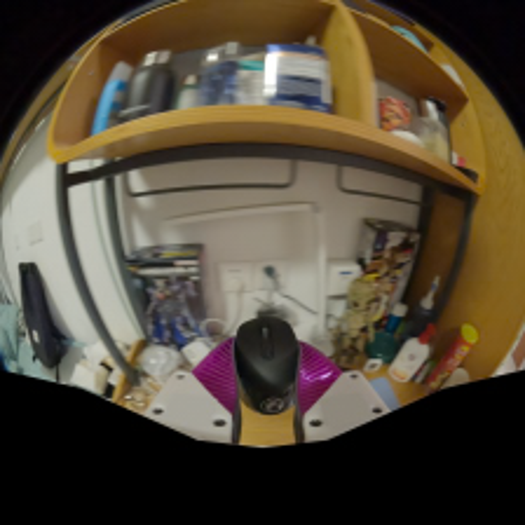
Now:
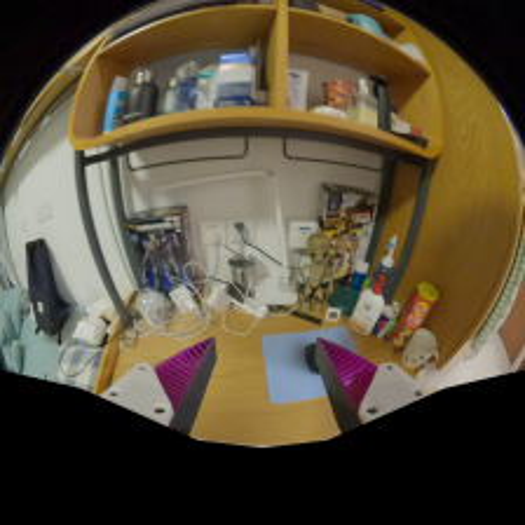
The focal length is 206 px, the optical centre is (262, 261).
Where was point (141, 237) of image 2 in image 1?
[146, 283]
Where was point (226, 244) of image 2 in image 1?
[251, 292]
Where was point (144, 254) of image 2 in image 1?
[149, 302]
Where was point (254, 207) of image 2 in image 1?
[287, 248]
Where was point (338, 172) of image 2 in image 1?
[380, 205]
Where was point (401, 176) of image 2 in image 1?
[440, 209]
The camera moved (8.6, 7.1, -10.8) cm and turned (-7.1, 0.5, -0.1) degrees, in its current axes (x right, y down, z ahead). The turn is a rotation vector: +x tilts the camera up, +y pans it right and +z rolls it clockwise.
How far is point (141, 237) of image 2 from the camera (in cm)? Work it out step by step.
Match in image 1: (146, 283)
Lens distortion: too large to triangulate
Estimated depth ≈ 54.0 cm
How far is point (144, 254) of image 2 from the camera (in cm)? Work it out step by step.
Match in image 1: (149, 302)
Lens distortion: too large to triangulate
Estimated depth ≈ 57.1 cm
